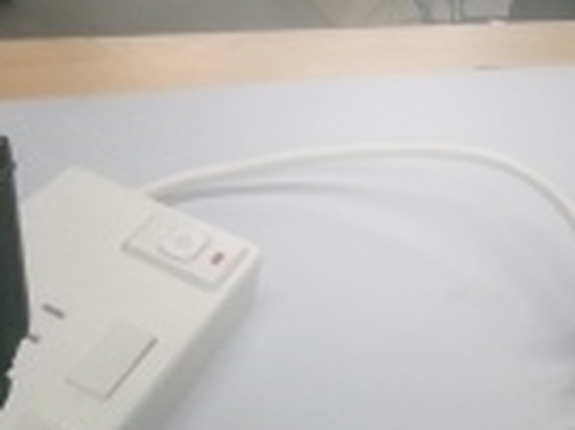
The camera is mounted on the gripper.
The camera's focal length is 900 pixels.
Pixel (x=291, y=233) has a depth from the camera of 38.7 cm.
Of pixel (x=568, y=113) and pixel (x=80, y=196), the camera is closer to pixel (x=80, y=196).
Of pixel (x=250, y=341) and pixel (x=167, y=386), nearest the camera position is pixel (x=167, y=386).
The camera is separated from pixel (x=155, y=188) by 37.5 cm.
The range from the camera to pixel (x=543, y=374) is 34.8 cm.
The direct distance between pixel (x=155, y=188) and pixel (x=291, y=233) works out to 6.1 cm.
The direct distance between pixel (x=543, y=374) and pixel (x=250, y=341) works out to 11.4 cm.
